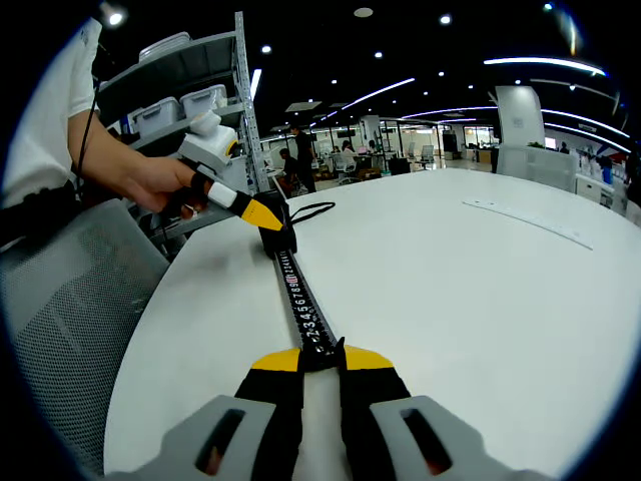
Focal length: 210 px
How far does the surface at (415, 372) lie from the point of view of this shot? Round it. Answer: Approx. 10 cm.
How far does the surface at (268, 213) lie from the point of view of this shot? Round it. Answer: Approx. 25 cm.
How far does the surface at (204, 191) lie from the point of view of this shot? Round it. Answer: Approx. 23 cm.
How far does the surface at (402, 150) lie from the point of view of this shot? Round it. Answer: Approx. 515 cm.
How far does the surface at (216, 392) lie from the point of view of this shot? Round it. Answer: Approx. 10 cm.
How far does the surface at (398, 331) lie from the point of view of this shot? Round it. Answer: Approx. 13 cm.
